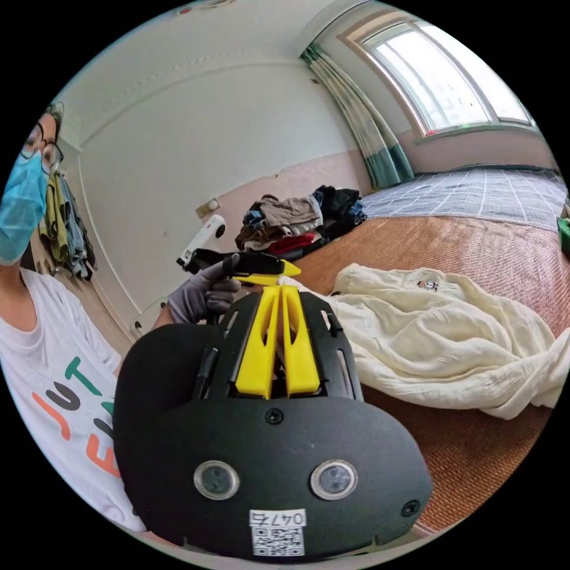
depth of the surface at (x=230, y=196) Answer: 135.9 centimetres
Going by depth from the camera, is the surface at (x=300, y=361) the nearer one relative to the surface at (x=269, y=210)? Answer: yes
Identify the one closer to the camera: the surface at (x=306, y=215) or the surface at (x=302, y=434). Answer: the surface at (x=302, y=434)
